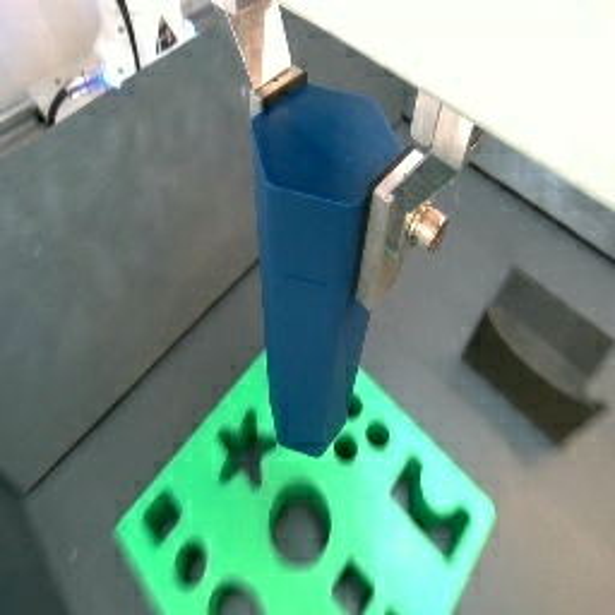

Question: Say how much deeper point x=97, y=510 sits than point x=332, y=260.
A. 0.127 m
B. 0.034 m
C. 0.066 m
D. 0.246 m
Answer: D

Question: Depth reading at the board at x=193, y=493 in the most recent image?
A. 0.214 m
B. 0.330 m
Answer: B

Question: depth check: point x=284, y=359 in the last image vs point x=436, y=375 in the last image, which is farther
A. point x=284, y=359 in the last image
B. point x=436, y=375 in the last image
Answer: B

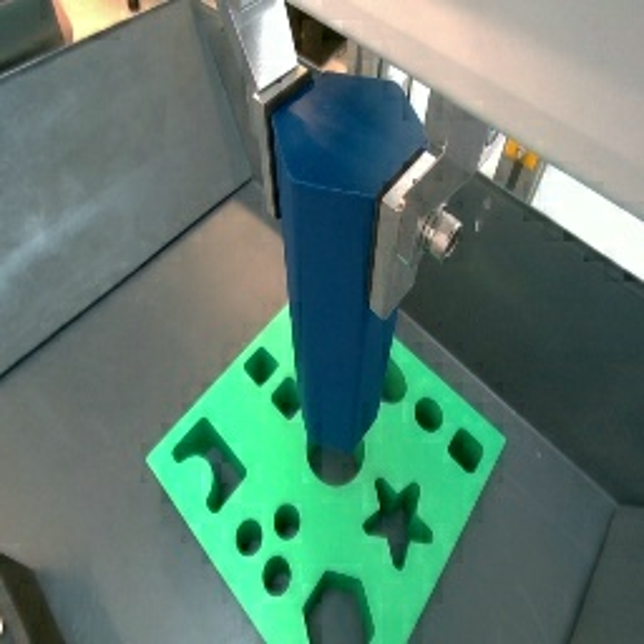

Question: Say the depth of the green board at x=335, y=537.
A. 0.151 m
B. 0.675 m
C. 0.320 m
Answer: C

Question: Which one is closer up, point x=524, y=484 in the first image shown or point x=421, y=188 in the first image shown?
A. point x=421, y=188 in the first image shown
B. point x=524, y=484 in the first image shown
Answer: A

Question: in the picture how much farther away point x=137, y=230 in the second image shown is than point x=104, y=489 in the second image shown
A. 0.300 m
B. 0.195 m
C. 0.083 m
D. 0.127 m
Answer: D

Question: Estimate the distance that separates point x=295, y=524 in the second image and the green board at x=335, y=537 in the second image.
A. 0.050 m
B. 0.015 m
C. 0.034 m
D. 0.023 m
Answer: A

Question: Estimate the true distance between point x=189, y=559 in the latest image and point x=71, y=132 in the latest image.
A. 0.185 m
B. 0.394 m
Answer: B

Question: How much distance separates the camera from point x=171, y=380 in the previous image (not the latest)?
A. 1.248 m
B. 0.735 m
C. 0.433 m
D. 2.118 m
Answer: C

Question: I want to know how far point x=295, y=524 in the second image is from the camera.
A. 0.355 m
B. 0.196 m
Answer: A

